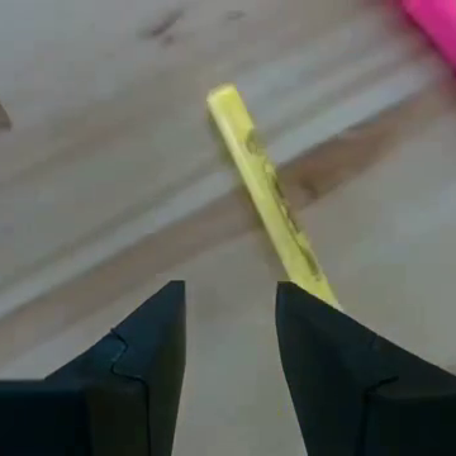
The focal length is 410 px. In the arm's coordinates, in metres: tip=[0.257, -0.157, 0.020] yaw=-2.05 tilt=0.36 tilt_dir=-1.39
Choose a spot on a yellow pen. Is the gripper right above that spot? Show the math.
Yellow pen: at (272, 202)
Where the gripper would land: (213, 284)
Gap right in the image ≈ 0.018 m
Gap up in the image ≈ 0.026 m
Image right, in the arm's axes = (cos(yaw), sin(yaw)) = (cos(-2.05), sin(-2.05)) = (-0.461, -0.887)
Image up, in the arm's axes = (-sin(yaw), cos(yaw)) = (0.887, -0.461)
Move = gap right × image right + gap up × image up = 0.018 × (-0.461, -0.887) + 0.026 × (0.887, -0.461) = (0.015, -0.028) m
New position = tip + move = (0.257, -0.157) + (0.015, -0.028) = (0.272, -0.185) m
Length of the move = √(0.015² + (-0.028)²) = 0.032 m
Lined up (within 0.02 m)? 0.032 ≥ 0.02, so no
